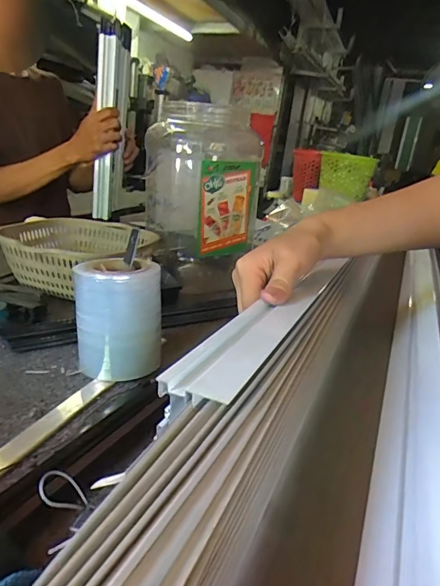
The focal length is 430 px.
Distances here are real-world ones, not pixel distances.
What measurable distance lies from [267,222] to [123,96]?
17.41 inches

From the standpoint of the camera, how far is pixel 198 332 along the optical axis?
1.794ft

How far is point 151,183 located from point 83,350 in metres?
0.352

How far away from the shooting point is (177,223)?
74.4cm

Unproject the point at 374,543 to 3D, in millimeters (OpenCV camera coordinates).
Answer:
(85, 138, 235)

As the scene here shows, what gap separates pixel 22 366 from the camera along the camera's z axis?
1.357ft

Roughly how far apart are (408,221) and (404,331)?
152 millimetres

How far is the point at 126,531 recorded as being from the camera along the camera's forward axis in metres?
0.135

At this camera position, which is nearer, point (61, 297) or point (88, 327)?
point (88, 327)

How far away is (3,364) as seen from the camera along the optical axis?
1.361 feet

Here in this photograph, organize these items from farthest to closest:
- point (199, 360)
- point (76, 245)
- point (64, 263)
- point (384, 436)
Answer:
point (76, 245), point (64, 263), point (384, 436), point (199, 360)

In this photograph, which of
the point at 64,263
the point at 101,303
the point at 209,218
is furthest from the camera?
the point at 209,218

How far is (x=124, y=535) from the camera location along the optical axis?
0.438ft

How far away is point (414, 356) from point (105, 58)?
2.711 feet

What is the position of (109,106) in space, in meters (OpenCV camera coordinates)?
(-0.243, -0.410, 0.939)

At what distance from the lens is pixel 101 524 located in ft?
0.437

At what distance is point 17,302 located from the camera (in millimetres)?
506

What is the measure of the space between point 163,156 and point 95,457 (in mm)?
475

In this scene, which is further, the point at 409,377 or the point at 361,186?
the point at 361,186

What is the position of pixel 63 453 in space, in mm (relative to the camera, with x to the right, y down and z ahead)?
(-105, 108, 288)

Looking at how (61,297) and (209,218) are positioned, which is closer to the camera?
(61,297)

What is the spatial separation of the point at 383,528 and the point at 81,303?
0.961 feet

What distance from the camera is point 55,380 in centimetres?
40.0
